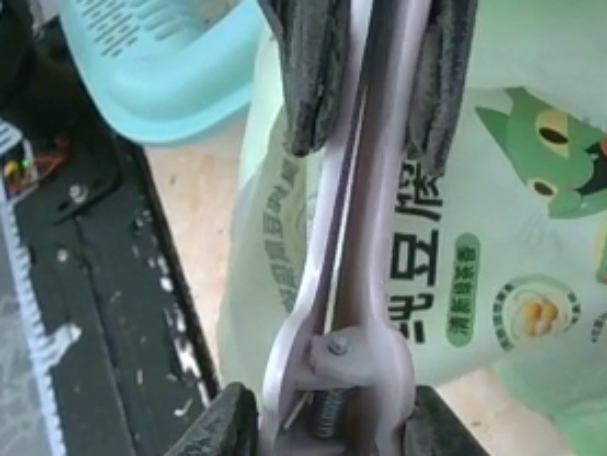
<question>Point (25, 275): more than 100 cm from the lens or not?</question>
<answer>nope</answer>
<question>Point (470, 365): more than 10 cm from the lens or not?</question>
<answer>yep</answer>
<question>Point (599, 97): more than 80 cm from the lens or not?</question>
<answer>nope</answer>
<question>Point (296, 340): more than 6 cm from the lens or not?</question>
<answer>yep</answer>
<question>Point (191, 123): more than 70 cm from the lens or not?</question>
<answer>nope</answer>
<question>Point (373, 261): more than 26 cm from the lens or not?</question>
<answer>nope</answer>
